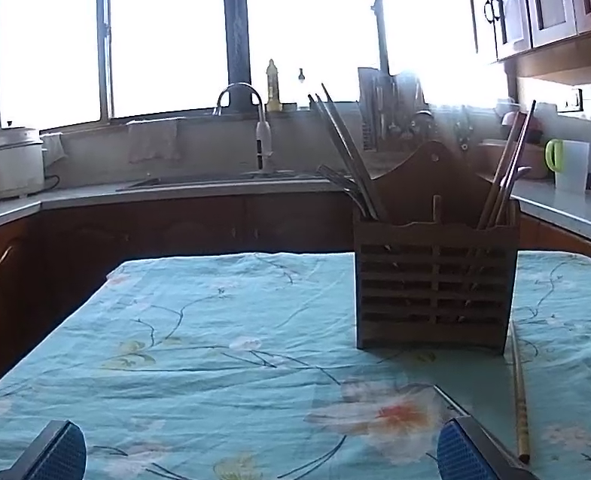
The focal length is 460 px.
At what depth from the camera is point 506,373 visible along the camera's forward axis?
13.70 inches

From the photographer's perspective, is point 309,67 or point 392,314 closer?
point 392,314

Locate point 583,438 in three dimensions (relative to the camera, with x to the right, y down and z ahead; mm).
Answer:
(200, 127, 250)

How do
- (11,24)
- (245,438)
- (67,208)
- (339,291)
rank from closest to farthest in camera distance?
(245,438) → (339,291) → (67,208) → (11,24)

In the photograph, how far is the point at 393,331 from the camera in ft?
1.32

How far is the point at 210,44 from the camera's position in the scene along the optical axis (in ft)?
6.63

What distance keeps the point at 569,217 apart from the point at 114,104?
1.99 metres

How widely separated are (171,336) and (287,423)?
187 millimetres

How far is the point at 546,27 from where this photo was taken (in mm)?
1229

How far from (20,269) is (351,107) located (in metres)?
1.41

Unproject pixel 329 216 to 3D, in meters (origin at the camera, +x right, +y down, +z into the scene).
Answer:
(0.104, -0.073, 1.424)

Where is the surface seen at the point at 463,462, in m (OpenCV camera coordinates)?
(0.039, 0.049, 0.092)

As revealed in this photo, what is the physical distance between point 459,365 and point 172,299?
1.123 ft

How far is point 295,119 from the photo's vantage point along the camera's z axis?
1.88 metres

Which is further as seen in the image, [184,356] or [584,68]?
[584,68]

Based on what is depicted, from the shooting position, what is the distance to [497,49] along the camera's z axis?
1600 millimetres

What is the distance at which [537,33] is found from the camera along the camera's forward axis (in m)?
1.27

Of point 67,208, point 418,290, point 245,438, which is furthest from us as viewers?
point 67,208

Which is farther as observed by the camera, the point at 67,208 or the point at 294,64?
the point at 294,64

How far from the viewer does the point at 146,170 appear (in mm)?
1914

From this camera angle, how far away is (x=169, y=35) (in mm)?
2010

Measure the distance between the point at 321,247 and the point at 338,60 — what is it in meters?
1.03

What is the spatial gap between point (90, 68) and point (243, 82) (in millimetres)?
765
